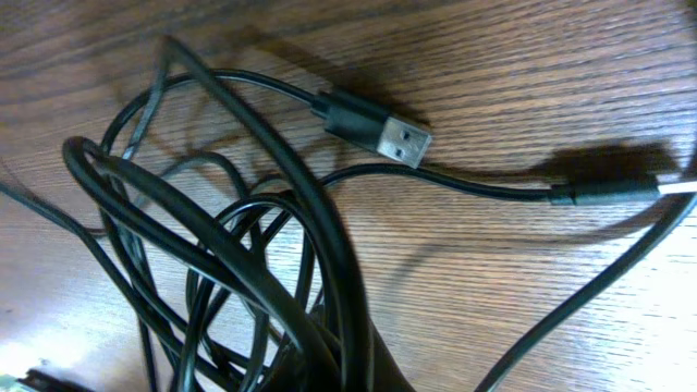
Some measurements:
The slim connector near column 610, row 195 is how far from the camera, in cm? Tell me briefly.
8.7 cm.
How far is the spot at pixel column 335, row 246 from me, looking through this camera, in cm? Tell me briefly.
About 6.7 cm.
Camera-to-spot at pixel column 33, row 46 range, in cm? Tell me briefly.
15.9 cm from the camera.
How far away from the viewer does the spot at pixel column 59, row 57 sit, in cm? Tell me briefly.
I'd estimate 15.5 cm.
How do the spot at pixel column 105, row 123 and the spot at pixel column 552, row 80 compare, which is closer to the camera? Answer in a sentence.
The spot at pixel column 552, row 80 is nearer the lens.
